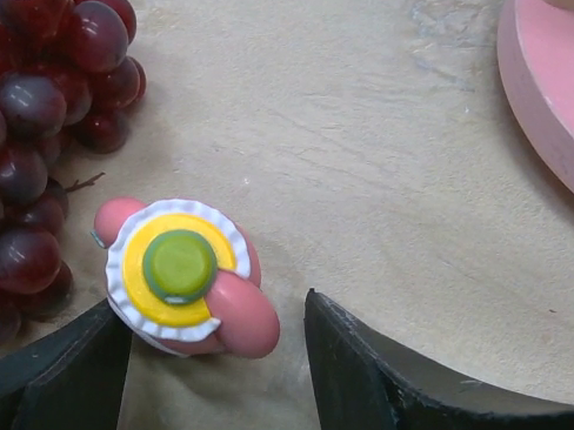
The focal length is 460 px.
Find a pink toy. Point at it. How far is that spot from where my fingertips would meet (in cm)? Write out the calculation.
Where the fingertips would meet: at (216, 303), depth ≈ 14.9 cm
Pink toy: at (184, 269), depth ≈ 10.2 cm
Forward = object depth − fingertip depth = 10.2 − 14.9 = -4.7 cm
Right of the fingertips ≈ -0.7 cm
Down from the fingertips ≈ -1.3 cm
Distance = √(forward² + right² + down²) = √((-4.7)² + (-0.7)² + (-1.3)²) = 4.9 cm
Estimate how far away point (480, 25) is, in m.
0.188
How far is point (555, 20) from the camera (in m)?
0.150
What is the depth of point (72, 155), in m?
0.187
